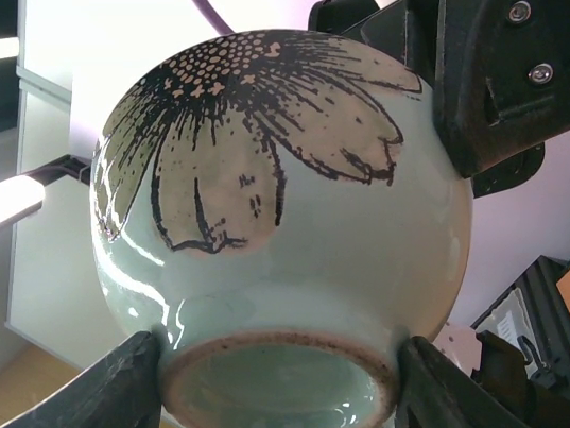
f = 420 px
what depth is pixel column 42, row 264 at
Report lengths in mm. Around 1253 mm.
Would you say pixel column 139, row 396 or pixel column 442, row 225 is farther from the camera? Pixel column 442, row 225.
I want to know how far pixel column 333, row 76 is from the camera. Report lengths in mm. Around 93 mm.
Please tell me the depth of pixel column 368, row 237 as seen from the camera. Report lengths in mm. Around 80 mm.
